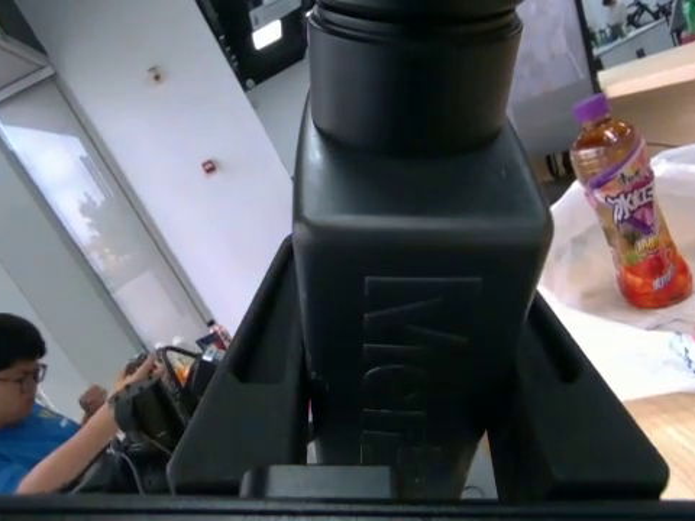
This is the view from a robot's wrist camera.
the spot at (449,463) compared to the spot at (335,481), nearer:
spot at (335,481)
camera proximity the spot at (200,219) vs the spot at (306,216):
spot at (306,216)
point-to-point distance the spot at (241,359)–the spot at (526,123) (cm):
91.2
